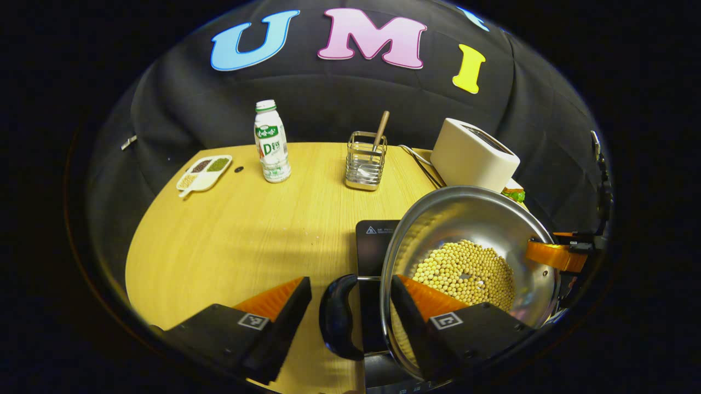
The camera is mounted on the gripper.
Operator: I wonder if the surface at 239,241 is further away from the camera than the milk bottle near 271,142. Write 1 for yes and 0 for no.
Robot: 0
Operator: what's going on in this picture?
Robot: a fisheye view of a gripper by a metal pot of small yellowish beans on a light wooden table, with a bottle, a divided dish, a wire holder and a white boxy thing further back, and colorful letters on a dark backdrop.
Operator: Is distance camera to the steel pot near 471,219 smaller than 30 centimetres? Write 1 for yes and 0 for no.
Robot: 1
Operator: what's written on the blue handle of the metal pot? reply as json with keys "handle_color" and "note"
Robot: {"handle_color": "black", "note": "the pot's handle is black, not blue, and no writing can be made out on it"}
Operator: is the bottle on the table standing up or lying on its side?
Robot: standing upright
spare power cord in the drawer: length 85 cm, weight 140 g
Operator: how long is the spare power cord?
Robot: 85 cm
